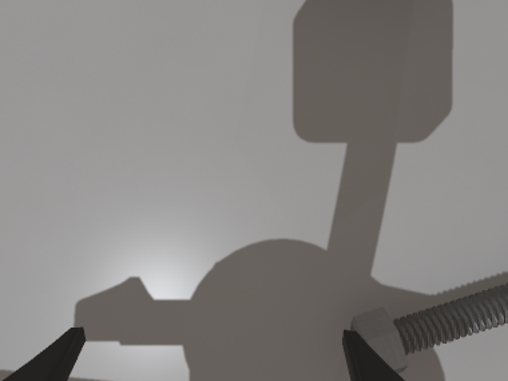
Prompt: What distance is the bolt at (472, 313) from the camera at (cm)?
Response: Roughly 14.3cm from the viewpoint.

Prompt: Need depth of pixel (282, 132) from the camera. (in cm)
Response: About 15.8cm from the camera.

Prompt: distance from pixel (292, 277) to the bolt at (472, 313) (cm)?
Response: approx 5.7cm

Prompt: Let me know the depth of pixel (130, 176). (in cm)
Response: It's 15.7cm away.

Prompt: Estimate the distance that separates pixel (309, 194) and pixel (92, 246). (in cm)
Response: That's roughly 7.4cm.

